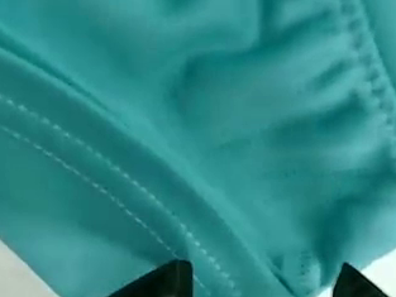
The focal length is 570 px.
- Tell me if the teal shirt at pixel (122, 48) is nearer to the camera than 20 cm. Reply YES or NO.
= YES
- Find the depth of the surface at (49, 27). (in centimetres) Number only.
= 12.1
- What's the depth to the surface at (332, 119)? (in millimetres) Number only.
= 118
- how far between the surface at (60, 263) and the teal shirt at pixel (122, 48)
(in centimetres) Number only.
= 5.3
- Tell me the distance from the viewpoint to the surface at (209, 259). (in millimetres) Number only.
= 129
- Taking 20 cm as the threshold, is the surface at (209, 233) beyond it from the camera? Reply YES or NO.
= NO
